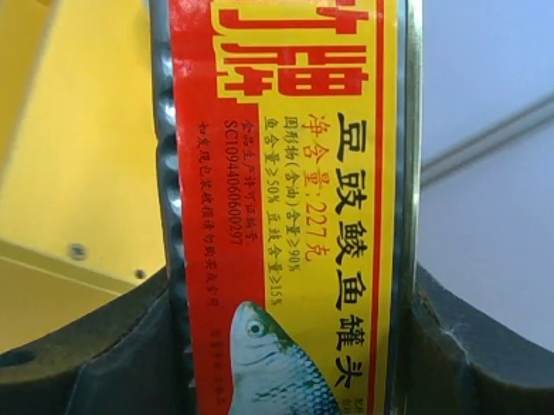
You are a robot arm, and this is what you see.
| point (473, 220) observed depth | 71.6 centimetres. |
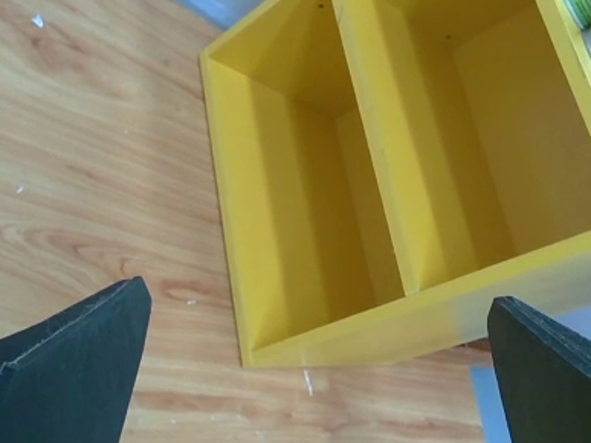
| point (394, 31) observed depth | 60.2 centimetres. |
